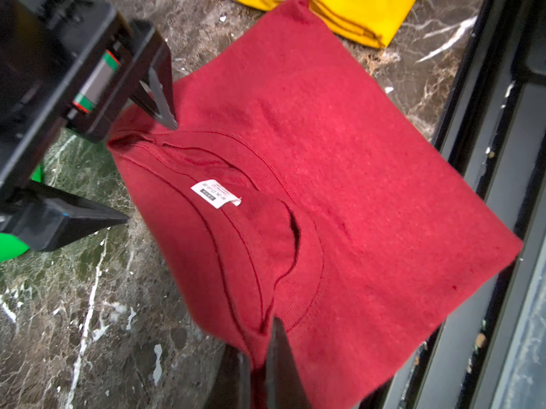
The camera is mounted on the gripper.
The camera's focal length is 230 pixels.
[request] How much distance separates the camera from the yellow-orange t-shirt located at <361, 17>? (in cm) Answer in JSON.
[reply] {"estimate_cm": 20.0}
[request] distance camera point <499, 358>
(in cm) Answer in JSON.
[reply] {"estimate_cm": 16.9}
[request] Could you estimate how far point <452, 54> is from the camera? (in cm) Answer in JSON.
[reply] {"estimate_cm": 20.5}
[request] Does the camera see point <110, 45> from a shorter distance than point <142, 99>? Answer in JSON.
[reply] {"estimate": true}
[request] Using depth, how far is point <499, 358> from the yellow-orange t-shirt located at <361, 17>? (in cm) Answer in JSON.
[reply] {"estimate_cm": 26.4}
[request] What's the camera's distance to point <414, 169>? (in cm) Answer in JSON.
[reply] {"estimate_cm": 18.3}
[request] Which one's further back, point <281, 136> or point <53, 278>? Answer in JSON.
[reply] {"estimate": "point <53, 278>"}
